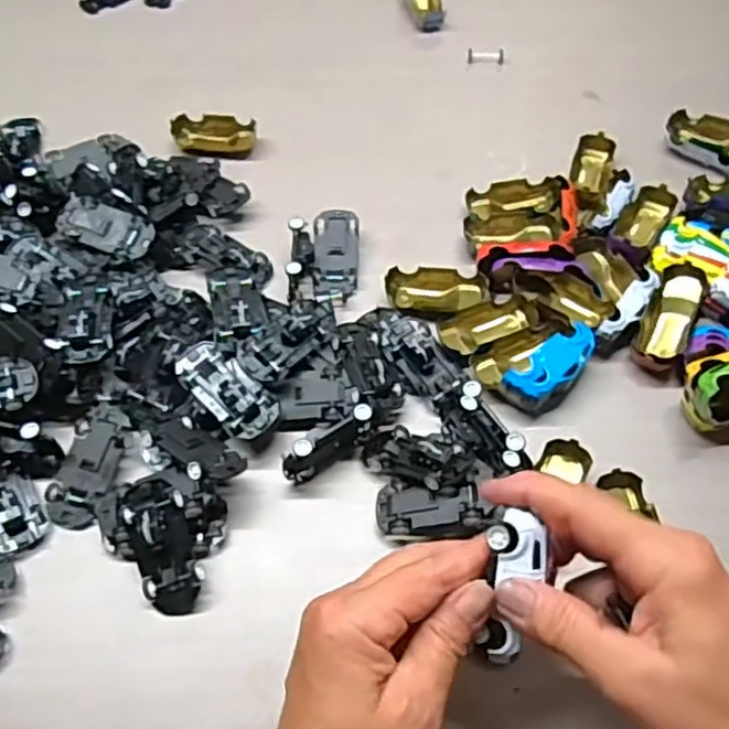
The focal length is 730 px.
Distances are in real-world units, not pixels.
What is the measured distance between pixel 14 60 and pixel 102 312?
34.8 centimetres

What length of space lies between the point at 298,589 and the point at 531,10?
54.9 centimetres

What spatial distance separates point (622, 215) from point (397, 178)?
168mm

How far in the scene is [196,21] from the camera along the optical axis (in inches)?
26.16

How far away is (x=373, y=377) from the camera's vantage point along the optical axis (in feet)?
1.388

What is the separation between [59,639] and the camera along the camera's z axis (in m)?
0.366

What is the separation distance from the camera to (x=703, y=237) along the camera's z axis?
46.8 centimetres

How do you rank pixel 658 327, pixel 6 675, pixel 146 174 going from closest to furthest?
pixel 6 675 → pixel 658 327 → pixel 146 174

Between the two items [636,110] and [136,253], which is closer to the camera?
[136,253]

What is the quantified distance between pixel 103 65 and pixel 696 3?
21.15 inches

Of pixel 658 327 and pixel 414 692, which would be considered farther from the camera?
pixel 658 327

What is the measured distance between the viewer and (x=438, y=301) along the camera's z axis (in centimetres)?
47.5

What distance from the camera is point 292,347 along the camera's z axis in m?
0.428

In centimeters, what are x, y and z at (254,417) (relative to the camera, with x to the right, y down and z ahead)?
(-6.1, 3.0, 40.8)

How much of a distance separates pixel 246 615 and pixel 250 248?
242 mm

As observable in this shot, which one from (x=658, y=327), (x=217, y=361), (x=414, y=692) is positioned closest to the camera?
(x=414, y=692)

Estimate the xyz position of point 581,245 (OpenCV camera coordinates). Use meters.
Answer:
(0.146, -0.080, 0.486)

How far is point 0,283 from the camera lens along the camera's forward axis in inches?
17.08

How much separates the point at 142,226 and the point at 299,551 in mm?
236

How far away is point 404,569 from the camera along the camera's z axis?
0.940 feet

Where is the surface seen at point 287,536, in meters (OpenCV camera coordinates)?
(-0.041, 0.093, 0.392)

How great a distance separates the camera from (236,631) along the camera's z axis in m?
0.364

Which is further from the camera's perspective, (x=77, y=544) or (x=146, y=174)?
(x=146, y=174)
